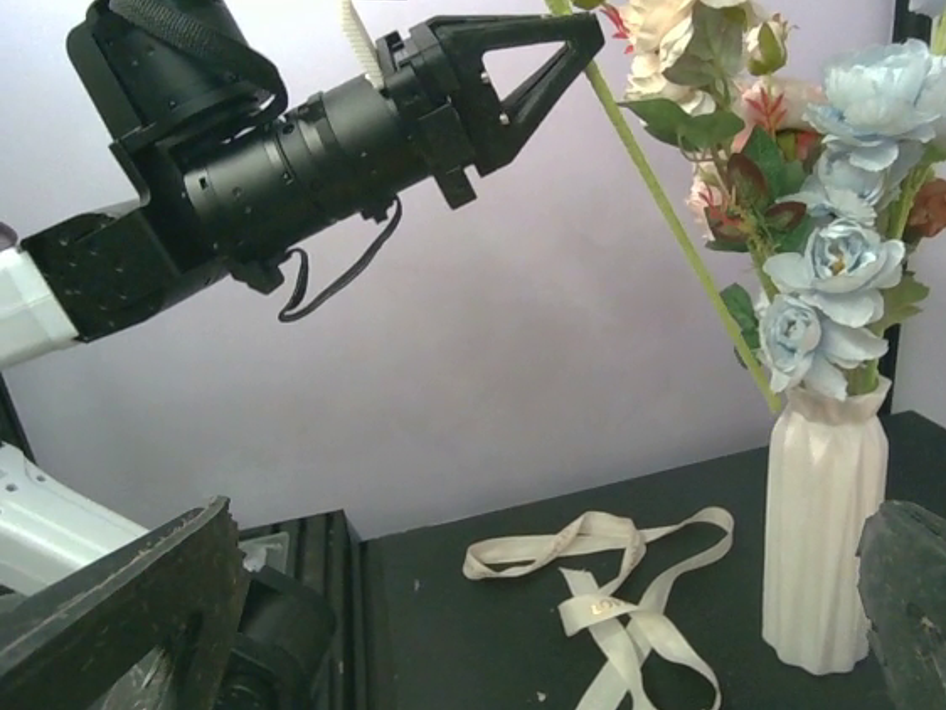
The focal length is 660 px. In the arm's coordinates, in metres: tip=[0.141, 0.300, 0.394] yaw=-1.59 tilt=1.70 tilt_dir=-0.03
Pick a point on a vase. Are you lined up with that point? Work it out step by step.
Vase: at (829, 443)
Where the gripper would land if it went straight down: below the image
Error right in the image ~ 0.178 m
Error up in the image ~ 0.314 m
Image right, in the arm's axes = (cos(yaw), sin(yaw)) = (cos(-1.59), sin(-1.59)) = (-0.019, -1.000)
Image up, in the arm's axes = (-sin(yaw), cos(yaw)) = (1.000, -0.019)
Move = error right * image right + error up * image up = 0.178 * (-0.019, -1.000) + 0.314 * (1.000, -0.019) = (0.311, -0.184) m
New position = tip + move = (0.141, 0.300) + (0.311, -0.184) = (0.452, 0.116) m
Length of the move = sqrt(0.311**2 + (-0.184)**2) = 0.361 m
Lined up (within 0.02 m)? 0.361 >= 0.02, so no
